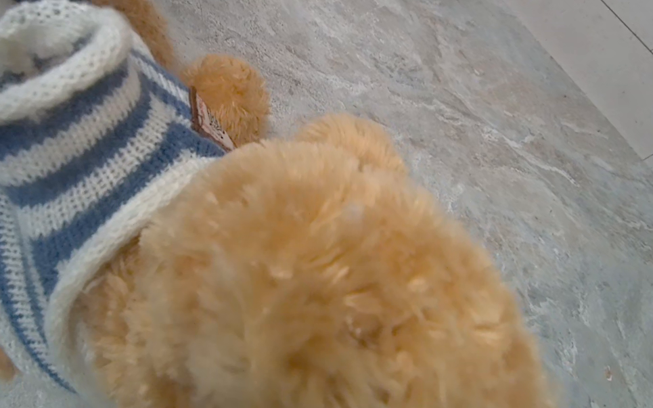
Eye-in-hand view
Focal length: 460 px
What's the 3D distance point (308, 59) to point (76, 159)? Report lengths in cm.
The distance separating point (308, 59) and point (76, 159) is roughly 32 cm.
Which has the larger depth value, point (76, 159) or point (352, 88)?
Given point (76, 159) and point (352, 88), the farther one from the lens is point (352, 88).
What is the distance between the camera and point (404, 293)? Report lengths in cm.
Along the camera's viewing axis, point (404, 293) is 9 cm out.
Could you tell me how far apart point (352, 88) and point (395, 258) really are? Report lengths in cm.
The distance of point (352, 88) from point (395, 258) is about 32 cm.
